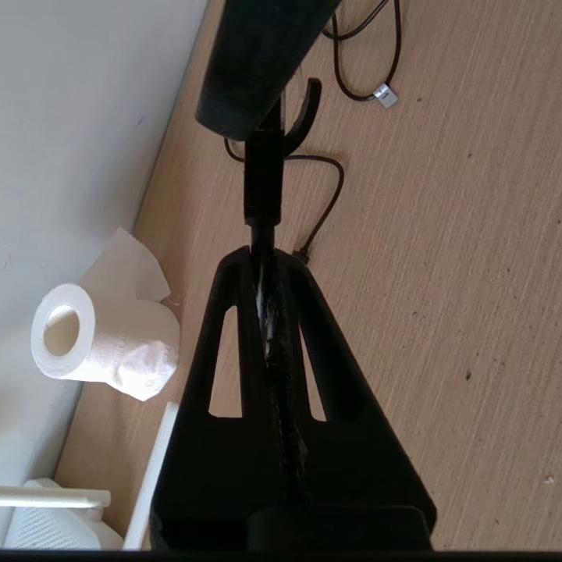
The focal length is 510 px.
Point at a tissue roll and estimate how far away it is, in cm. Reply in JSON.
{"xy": [100, 343], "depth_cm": 37.0}
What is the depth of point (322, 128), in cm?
38.8
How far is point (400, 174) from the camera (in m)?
0.35
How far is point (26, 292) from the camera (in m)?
0.43
